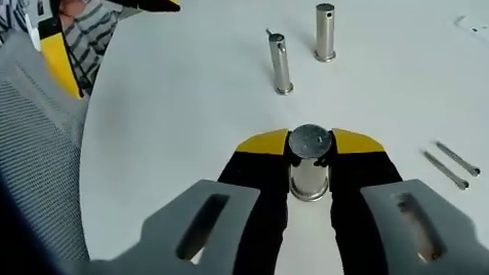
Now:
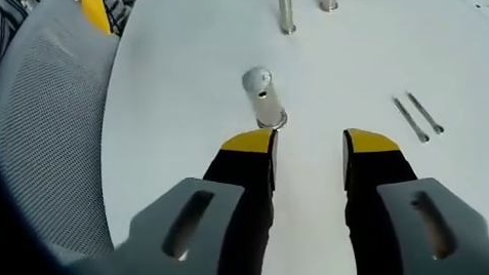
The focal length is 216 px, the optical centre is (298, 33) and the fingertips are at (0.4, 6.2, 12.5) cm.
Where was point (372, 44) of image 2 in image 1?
[383, 93]
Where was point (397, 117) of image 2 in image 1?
[430, 171]
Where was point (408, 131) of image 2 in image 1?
[444, 181]
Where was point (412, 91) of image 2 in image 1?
[440, 139]
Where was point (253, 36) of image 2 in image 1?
[243, 99]
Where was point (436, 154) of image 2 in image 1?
[476, 199]
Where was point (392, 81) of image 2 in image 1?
[415, 132]
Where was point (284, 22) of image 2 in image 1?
[279, 80]
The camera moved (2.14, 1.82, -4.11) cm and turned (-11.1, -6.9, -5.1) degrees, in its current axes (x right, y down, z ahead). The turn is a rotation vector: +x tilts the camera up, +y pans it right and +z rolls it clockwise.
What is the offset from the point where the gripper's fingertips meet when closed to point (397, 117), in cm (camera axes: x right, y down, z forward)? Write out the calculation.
In image 1: (430, 171)
Lens distortion: too large to triangulate
Depth by eye: about 16.9 cm
Right of the camera: about 8.8 cm
Down from the camera: about 7.5 cm
From the fingertips = (right, down, depth) - fingertips = (8.8, 7.5, 16.9) - (0.4, 6.2, 12.5) = (8.4, 1.3, 4.4) cm
Would the fingertips close on that exact spot? no
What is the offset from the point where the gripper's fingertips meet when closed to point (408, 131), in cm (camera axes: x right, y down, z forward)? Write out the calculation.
In image 1: (444, 181)
Lens distortion: too large to triangulate
Depth by eye: about 15.7 cm
Right of the camera: about 9.6 cm
Down from the camera: about 8.6 cm
From the fingertips = (right, down, depth) - fingertips = (9.6, 8.6, 15.7) - (0.4, 6.2, 12.5) = (9.2, 2.4, 3.2) cm
Would the fingertips close on that exact spot? no
